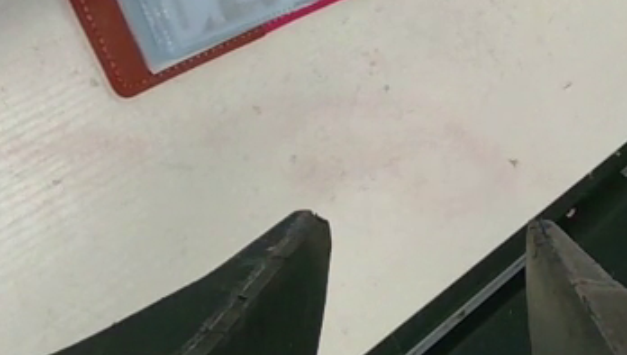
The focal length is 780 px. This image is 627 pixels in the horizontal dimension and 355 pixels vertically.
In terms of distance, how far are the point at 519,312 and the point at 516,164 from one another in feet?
0.289

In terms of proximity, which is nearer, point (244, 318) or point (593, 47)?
point (244, 318)

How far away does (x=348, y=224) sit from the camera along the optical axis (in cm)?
35.0

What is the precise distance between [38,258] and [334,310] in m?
0.128

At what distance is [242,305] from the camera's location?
3.97 inches

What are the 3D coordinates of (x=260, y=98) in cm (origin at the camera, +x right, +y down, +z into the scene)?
(-1.9, -3.1, 31.3)

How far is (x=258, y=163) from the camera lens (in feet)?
1.054

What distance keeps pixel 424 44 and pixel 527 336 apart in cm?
18.5

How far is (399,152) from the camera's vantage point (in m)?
0.352

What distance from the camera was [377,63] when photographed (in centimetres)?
33.4

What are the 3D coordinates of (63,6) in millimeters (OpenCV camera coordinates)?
(-81, -57, 272)

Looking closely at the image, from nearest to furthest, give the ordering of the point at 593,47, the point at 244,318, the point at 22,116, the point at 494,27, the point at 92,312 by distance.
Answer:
the point at 244,318, the point at 22,116, the point at 92,312, the point at 494,27, the point at 593,47

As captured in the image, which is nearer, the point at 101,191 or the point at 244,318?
the point at 244,318

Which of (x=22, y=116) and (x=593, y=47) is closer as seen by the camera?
(x=22, y=116)

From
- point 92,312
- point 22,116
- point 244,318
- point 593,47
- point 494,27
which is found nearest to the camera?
point 244,318

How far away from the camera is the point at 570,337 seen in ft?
0.292

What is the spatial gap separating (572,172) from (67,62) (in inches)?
10.32

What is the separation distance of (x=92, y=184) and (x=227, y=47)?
6.8cm

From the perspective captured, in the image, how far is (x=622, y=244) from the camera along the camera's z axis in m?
0.443

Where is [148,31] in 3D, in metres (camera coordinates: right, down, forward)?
(-0.055, -0.050, 0.278)

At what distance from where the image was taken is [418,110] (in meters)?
0.351

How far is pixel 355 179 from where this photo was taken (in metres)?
0.346

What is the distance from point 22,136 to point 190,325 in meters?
0.202
